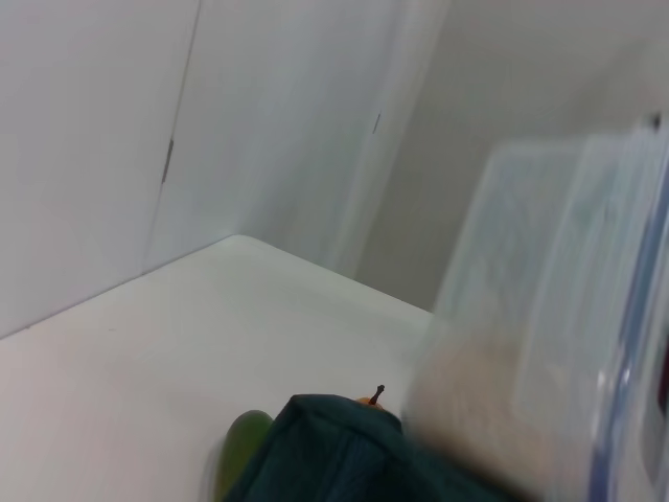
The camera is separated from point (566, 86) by 59.6 inches.
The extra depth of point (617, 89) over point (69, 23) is 42.1 inches.
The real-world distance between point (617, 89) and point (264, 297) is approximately 45.6 inches.
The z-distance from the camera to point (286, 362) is 23.9 inches.
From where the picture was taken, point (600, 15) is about 57.5 inches away.
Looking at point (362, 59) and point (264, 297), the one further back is point (362, 59).
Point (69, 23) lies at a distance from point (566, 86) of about 52.7 inches.
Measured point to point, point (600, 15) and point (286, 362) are 49.5 inches apart.
